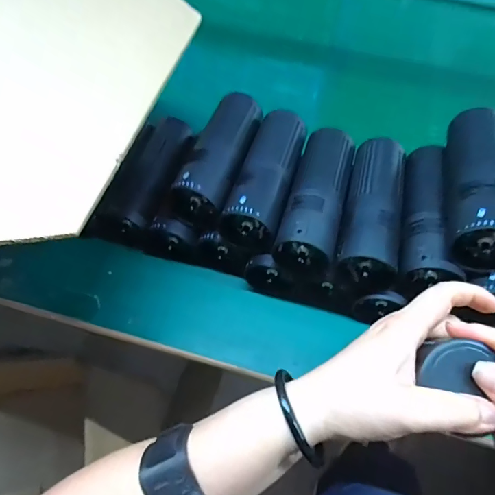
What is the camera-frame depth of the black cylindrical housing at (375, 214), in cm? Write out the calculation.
Edges: (376, 138), (364, 290)
Real size across the view ≈ 15.3 cm
Size in the image = √((376 - 364)² + (290 - 138)²) = 152 px
Focal length ≈ 410 px
Depth = focal length × real size / size in the image = 410 × 15.3 / 152 = 41.3 cm
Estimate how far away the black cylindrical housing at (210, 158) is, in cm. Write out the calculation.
Edges: (247, 94), (185, 219)
Real size across the view ≈ 15.2 cm
Size in the image = √((247 - 185)² + (219 - 94)²) = 140 px
Depth = focal length × real size / size in the image = 410 × 15.2 / 140 = 44.5 cm
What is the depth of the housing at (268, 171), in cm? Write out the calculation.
Edges: (287, 110), (241, 245)
Real size across the view ≈ 14.9 cm
Size in the image = √((287 - 241)² + (245 - 110)²) = 143 px
Depth = focal length × real size / size in the image = 410 × 14.9 / 143 = 42.7 cm
